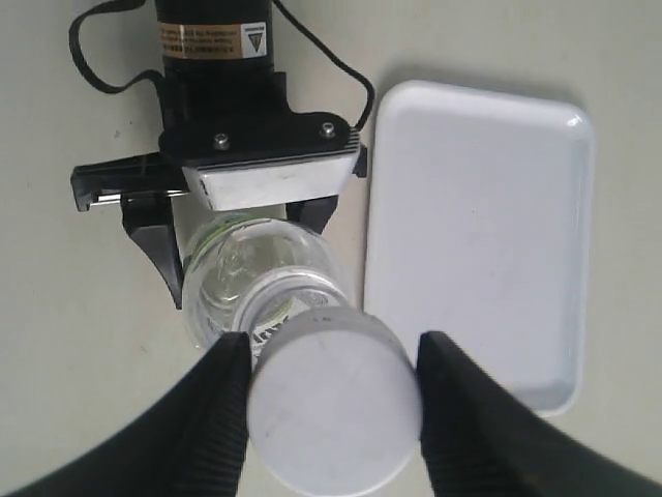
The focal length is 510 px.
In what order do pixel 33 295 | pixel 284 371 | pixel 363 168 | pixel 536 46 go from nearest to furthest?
pixel 284 371 < pixel 363 168 < pixel 33 295 < pixel 536 46

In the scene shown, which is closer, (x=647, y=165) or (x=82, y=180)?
(x=82, y=180)

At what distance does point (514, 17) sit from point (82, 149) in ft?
1.140

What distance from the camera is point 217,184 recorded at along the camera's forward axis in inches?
8.09

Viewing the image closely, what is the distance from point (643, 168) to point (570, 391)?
0.207 m

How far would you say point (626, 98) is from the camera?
0.449 m

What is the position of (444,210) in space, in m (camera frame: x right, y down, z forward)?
(0.092, -0.015, 0.410)

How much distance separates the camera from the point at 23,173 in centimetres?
33.9

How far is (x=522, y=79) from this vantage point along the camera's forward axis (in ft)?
1.387

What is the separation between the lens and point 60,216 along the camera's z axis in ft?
1.132

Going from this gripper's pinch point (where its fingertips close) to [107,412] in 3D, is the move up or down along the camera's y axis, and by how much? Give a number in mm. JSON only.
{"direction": "down", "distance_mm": 93}

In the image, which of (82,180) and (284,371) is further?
(82,180)

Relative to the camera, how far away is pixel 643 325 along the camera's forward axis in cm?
46.0

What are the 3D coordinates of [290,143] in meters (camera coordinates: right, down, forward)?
(-0.016, -0.036, 0.211)

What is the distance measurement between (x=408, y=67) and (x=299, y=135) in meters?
0.217

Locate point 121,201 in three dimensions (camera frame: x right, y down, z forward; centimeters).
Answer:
(-11.3, -1.5, 27.8)

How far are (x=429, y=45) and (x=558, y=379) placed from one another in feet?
0.979

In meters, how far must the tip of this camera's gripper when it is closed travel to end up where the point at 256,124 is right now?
0.127

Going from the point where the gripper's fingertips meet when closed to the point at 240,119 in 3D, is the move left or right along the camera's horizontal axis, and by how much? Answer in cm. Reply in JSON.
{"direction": "left", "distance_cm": 3.9}

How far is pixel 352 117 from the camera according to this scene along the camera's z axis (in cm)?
39.1

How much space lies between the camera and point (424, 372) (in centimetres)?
10.9

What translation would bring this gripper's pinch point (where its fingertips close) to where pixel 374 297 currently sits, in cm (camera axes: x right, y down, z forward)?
(3.4, 2.0, 27.7)

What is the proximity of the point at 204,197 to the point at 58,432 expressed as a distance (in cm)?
24.2

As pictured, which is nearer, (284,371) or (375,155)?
(284,371)

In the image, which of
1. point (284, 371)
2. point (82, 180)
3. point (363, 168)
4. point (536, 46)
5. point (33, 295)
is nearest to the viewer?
point (284, 371)

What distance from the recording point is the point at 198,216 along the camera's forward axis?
0.366 metres

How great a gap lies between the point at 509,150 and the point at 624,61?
0.448ft
